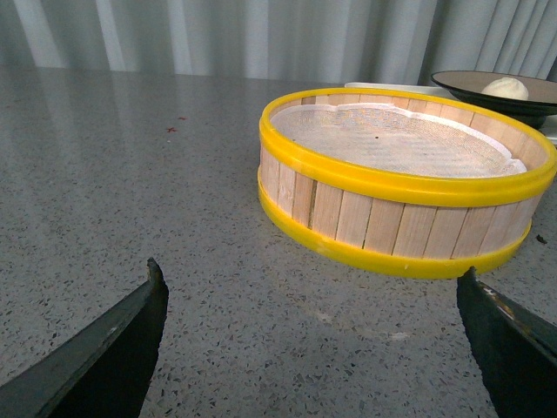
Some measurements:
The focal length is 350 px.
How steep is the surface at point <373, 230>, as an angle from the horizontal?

Roughly 89°.

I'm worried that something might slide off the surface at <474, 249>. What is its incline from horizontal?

Roughly 89°.

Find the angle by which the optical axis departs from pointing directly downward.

Roughly 59°.

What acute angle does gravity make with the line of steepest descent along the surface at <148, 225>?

Roughly 90°.

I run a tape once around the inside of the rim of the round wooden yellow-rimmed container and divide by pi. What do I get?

Roughly 0.213 metres.

